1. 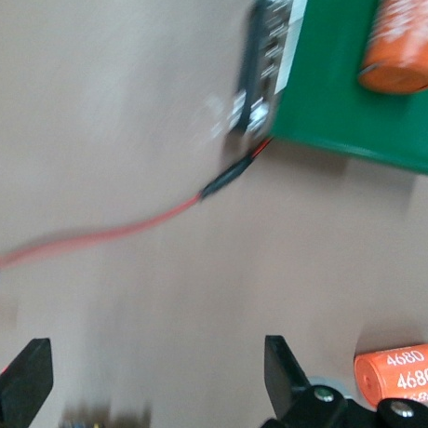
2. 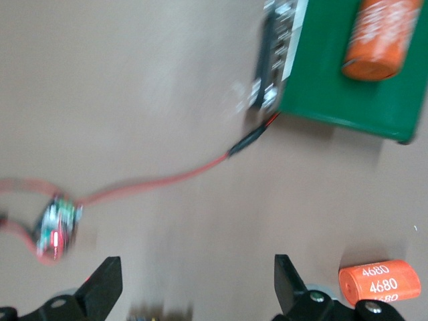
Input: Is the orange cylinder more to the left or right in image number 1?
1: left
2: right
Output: 2
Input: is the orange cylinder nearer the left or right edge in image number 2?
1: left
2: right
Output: 2
